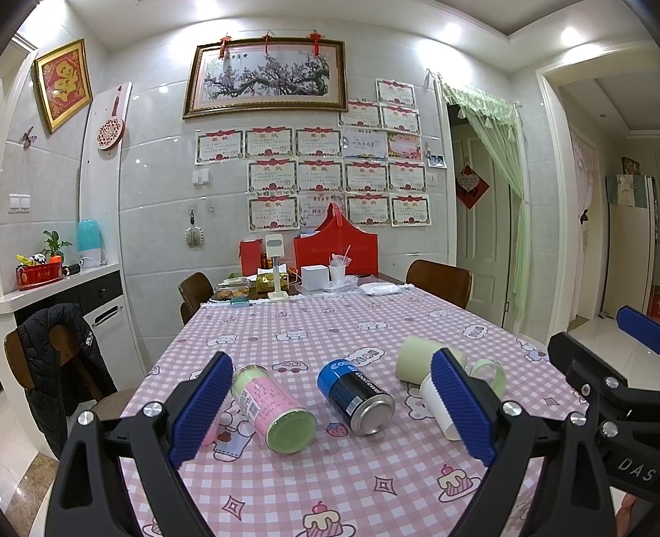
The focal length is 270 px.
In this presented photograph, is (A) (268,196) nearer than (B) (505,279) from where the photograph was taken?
Yes

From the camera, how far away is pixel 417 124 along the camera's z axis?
4.969 feet

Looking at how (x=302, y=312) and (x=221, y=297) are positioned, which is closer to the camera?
(x=302, y=312)

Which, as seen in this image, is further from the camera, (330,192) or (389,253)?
(389,253)

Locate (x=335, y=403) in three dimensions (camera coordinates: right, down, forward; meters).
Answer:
(0.007, 0.176, 0.320)

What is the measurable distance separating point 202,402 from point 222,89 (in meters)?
1.693

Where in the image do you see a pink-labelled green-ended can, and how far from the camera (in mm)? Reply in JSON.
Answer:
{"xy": [271, 407], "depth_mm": 270}

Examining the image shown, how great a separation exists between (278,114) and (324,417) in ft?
4.959

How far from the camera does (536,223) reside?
1.768 m

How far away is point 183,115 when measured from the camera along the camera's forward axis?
119.2 centimetres

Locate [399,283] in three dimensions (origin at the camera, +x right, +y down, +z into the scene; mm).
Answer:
(304, 64, 1141)

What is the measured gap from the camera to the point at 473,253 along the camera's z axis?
2304 mm

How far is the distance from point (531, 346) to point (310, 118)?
4.929 ft

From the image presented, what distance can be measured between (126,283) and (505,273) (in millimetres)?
2938

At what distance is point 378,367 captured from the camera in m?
0.473

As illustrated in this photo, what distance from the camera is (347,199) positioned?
1.497 meters

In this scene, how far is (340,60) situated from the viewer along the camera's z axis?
1.325m

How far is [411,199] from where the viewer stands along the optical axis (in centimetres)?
158.1
